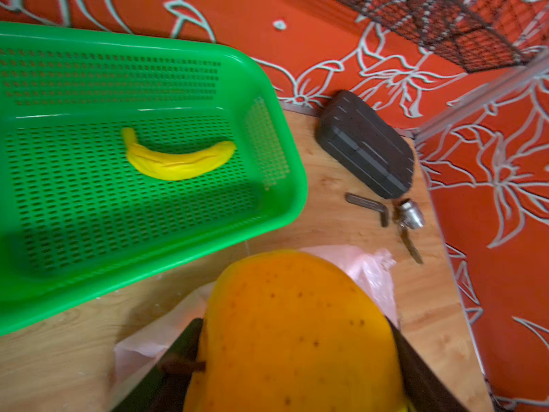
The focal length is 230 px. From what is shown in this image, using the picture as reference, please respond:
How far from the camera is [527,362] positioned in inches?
20.61

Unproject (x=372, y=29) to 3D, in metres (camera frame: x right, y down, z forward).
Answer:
(0.170, -0.286, 0.381)

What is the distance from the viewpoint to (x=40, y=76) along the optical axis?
0.890ft

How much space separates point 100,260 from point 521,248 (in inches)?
33.06

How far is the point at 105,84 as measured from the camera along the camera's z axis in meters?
0.308

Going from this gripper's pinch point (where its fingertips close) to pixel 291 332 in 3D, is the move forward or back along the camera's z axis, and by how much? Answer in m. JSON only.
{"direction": "back", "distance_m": 0.028}

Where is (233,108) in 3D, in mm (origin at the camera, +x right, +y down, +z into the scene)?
(-72, -162, 410)

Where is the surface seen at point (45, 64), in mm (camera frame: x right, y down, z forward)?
(-249, -145, 263)

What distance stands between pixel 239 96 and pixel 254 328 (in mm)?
385

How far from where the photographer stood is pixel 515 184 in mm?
529

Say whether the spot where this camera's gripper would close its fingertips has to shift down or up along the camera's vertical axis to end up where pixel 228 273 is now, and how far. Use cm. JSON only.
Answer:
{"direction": "up", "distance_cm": 2.5}

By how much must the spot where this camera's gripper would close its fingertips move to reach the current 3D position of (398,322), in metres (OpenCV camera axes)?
(0.251, 0.176, 0.371)

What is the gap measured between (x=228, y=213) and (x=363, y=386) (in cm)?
32.8

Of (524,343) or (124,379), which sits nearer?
(124,379)

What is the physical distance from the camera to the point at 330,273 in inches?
3.21

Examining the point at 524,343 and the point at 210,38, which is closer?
the point at 210,38

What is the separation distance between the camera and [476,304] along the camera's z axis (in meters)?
0.612

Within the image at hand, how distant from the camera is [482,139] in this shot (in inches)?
23.06

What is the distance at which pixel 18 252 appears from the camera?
0.268 meters

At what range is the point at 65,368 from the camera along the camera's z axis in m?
0.264

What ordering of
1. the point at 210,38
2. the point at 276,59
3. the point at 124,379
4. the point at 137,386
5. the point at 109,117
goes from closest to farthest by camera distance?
the point at 137,386 → the point at 124,379 → the point at 109,117 → the point at 210,38 → the point at 276,59

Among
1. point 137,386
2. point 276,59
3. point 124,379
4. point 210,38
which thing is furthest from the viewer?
point 276,59

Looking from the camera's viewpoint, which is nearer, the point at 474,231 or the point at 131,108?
the point at 131,108

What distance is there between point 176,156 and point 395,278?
0.483 meters

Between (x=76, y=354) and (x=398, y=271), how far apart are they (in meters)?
0.547

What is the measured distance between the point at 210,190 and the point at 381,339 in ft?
1.095

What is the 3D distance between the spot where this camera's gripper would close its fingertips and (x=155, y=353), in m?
0.220
